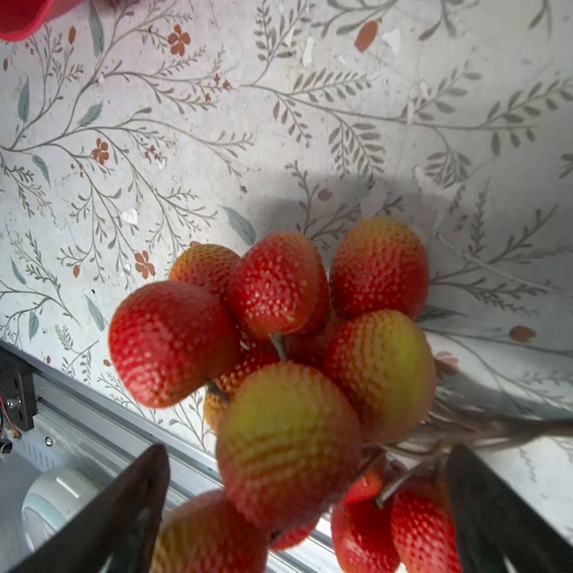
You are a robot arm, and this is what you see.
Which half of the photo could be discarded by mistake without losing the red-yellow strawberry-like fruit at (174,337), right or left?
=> Right
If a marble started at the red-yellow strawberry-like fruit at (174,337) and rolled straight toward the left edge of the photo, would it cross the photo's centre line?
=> No
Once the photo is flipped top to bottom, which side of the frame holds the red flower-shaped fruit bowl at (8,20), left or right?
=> Left
